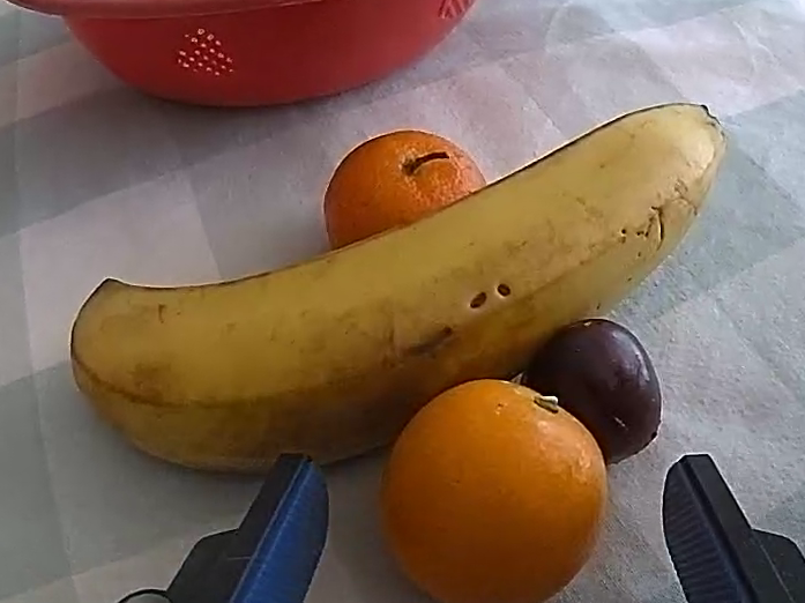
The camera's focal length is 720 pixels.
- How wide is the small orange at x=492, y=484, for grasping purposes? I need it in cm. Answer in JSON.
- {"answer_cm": 3.6}
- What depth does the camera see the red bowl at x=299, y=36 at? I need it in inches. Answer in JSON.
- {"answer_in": 6.8}
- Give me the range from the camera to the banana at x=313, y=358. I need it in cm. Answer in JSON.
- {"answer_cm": 11.9}
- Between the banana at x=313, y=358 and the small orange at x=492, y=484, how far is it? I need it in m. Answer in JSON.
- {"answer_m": 0.039}
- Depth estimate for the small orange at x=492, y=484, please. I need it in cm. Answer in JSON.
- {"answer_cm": 10.1}
